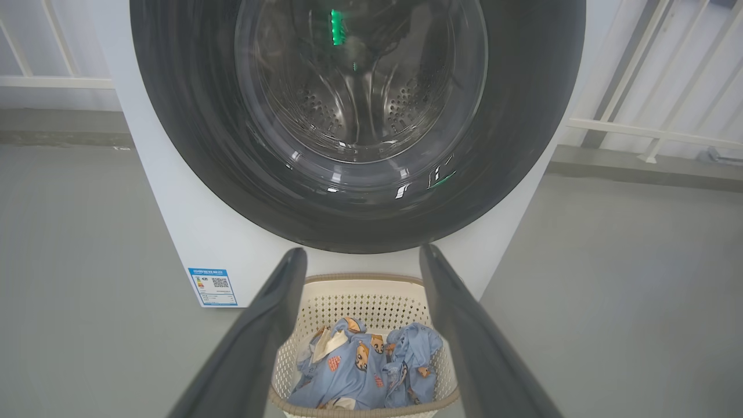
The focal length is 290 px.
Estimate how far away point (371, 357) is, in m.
0.44
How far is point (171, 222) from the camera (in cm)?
43.4
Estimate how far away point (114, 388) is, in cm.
43.0
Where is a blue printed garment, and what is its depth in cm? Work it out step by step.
Location: (414, 341)
Edges: (388, 363), (433, 369)
Size in the image = sqrt((433 - 388)^2 + (369 - 363)^2) = 45 px
Actual size: about 7.2 cm
Depth = focal length * actual size / size in the image = 290 * 7.2 / 45 = 46.4 cm
